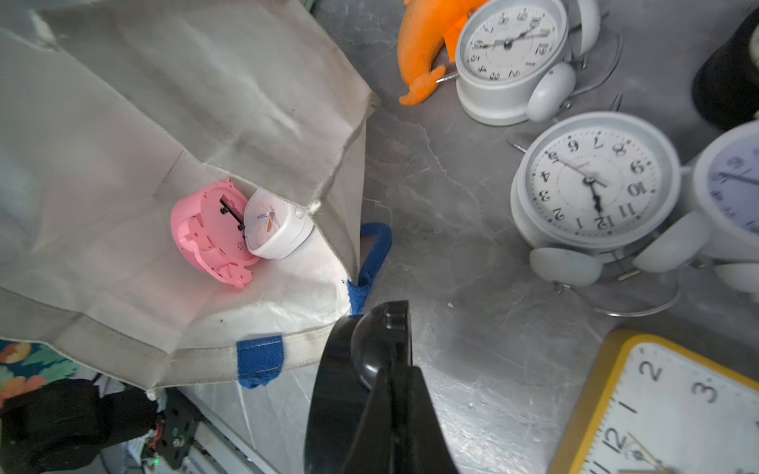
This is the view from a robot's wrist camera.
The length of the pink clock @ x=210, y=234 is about 0.106m.
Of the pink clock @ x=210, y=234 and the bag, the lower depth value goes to the bag.
